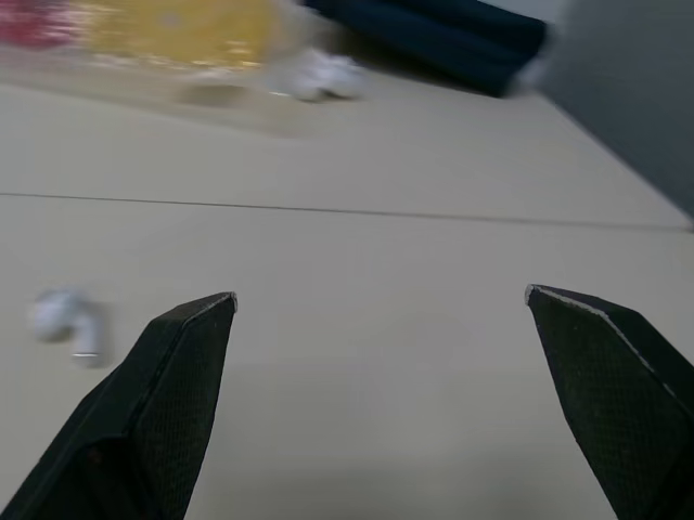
The surface at <62, 25> is how far from the camera?
Answer:
32.7 cm
Distance, the surface at <595, 473> to the surface at <65, 39>?
Answer:
43.0 cm
what depth is the surface at <65, 39> at
Answer:
33.1 cm
Estimate how far from the lens the surface at <595, 473> is.
Answer:
7.6 cm
Could you figure out which of the surface at <484, 53> and the surface at <183, 380> is farther away?
Answer:
The surface at <484, 53>
What's the depth to the surface at <581, 381>?
Answer:
8.0 cm
how far is it the surface at <484, 53> to the surface at <644, 390>
Answer:
40.9 cm
In this picture, how far from the camera is the surface at <644, 390>?
Answer:
6.4 cm
